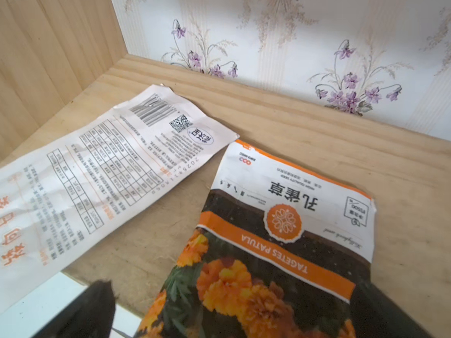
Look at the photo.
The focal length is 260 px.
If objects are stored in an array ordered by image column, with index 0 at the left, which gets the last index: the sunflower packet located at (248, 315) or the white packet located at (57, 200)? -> The sunflower packet.
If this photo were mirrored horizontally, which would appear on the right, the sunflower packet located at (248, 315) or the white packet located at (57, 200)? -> The white packet.
